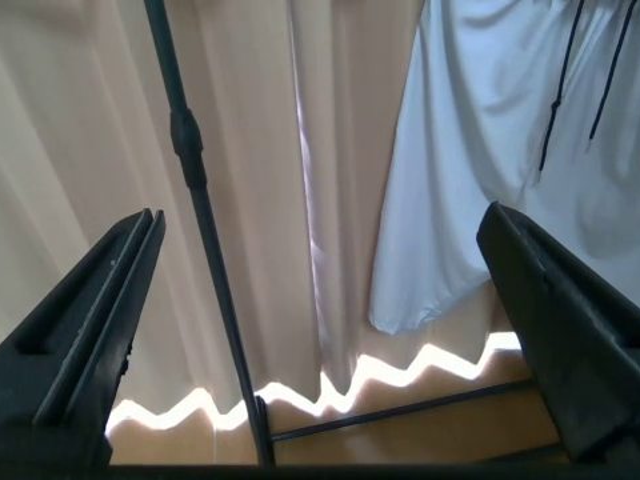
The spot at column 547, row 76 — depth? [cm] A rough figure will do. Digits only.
57
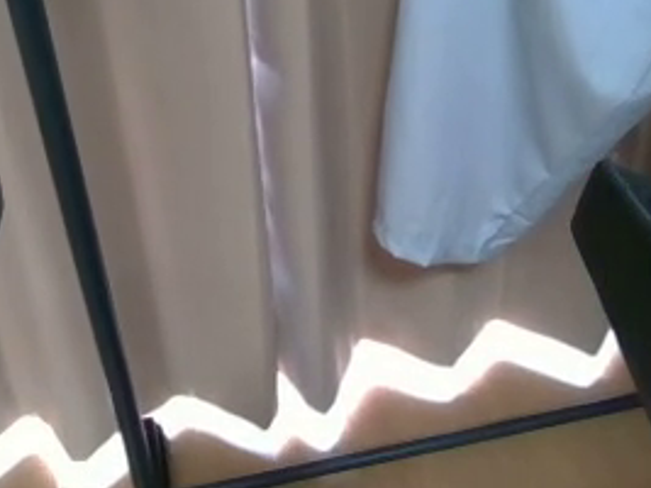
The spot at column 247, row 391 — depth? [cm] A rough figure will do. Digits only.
94
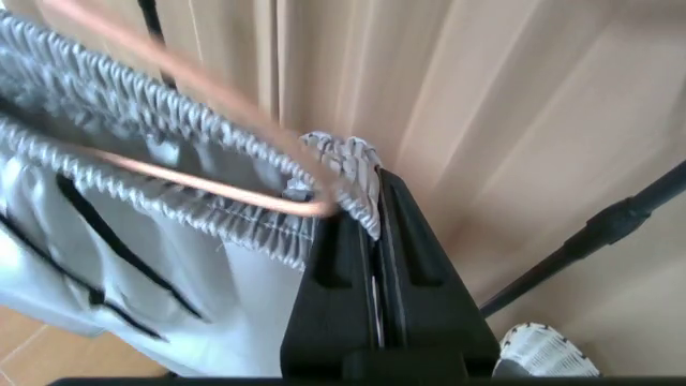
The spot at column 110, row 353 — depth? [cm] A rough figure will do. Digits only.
85
